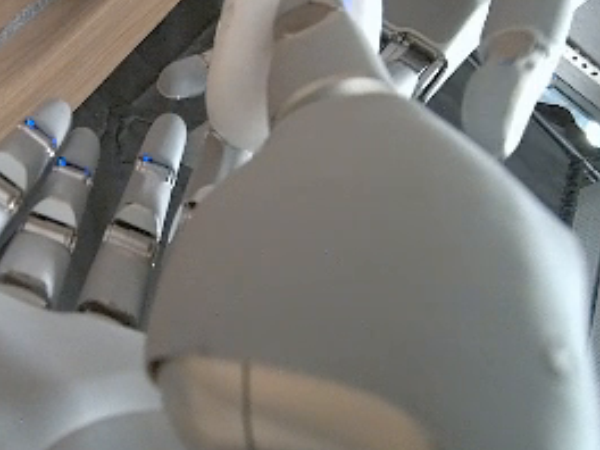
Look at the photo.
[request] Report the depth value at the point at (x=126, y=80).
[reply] 71.2cm
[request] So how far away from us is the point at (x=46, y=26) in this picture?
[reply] 40.6cm
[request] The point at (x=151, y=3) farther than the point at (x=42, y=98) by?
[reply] 16.0cm
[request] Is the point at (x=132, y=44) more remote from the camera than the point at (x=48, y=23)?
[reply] yes
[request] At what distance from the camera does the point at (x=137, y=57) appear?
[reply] 73.9cm
